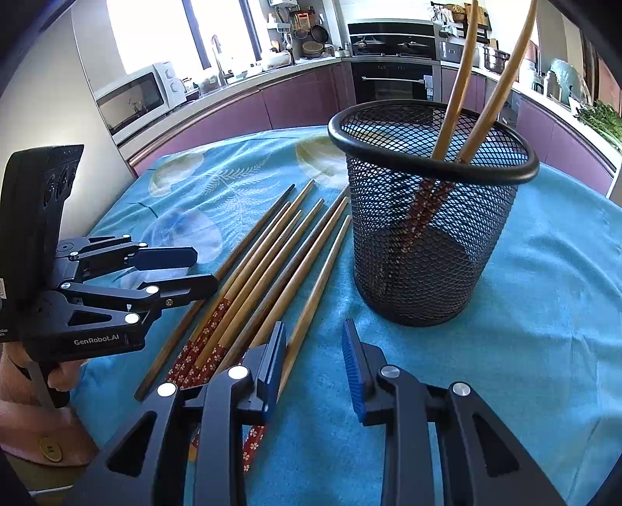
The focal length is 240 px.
> Tell me if the spot at pixel [453, 346] is farther away than the spot at pixel [367, 86]. Yes or no?
No
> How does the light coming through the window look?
Very bright and washed out
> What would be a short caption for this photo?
Robotic grippers at a kitchen table
> Let me know the depth of the loose chopsticks at [272, 269].
16.5 cm
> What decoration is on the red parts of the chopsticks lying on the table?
They have small, pale flower-like marks on the red.
